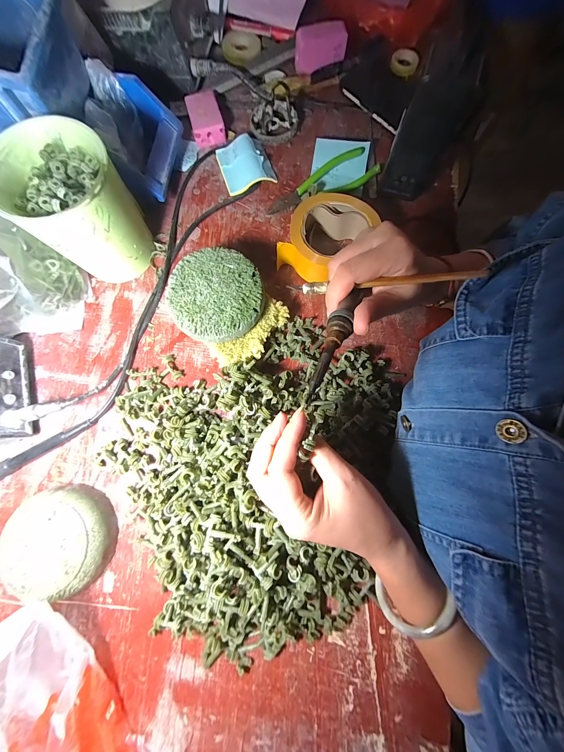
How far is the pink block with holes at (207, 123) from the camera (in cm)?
38.4
